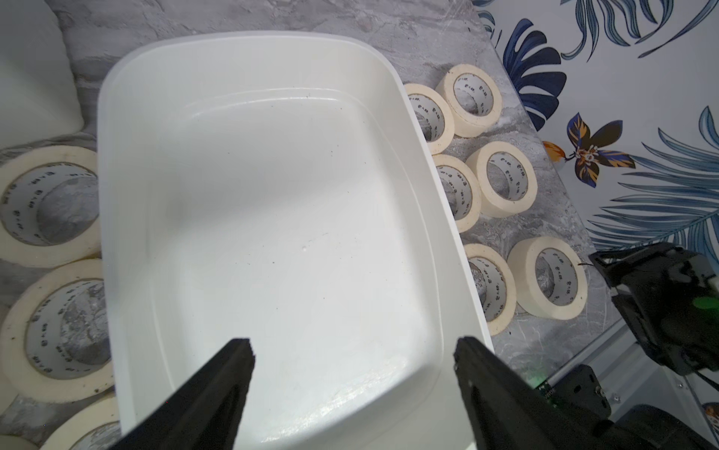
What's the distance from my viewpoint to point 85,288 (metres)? 0.265 metres
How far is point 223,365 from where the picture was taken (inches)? 3.2 inches
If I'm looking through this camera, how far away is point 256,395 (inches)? 11.0 inches
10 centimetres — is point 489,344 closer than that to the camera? no
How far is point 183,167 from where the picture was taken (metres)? 0.317 metres
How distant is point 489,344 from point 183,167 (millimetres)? 405 millimetres
